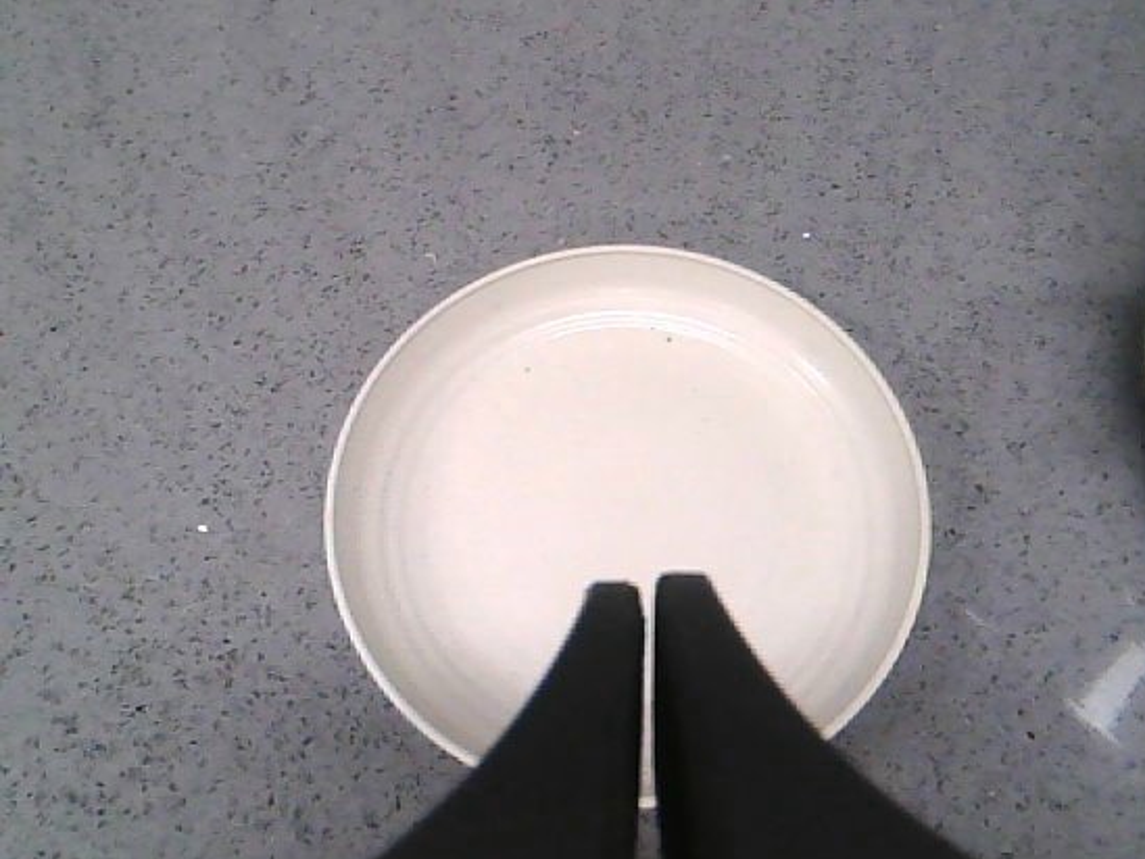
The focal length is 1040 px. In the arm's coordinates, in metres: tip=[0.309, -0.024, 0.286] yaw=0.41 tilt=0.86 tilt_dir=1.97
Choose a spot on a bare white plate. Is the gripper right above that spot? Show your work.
Bare white plate: pixel (605, 411)
Where the gripper would land: (611, 821)
Offset right in the picture ≈ -0.004 m
Offset up in the picture ≈ 0.134 m
Picture right, in the arm's axes = (cos(yaw), sin(yaw)) = (cos(0.41), sin(0.41)) = (0.917, 0.399)
Picture up, in the arm's axes = (-sin(yaw), cos(yaw)) = (-0.399, 0.917)
Move = offset right * picture right + offset up * picture up = -0.004 * (0.917, 0.399) + 0.134 * (-0.399, 0.917) = (-0.057, 0.121) m
New position = tip + move = (0.309, -0.024) + (-0.057, 0.121) = (0.252, 0.097) m
Distance to move = sqrt((-0.057)^2 + 0.121^2) = 0.134 m
Lined up (within 0.02 m)? 0.134 >= 0.02, so no
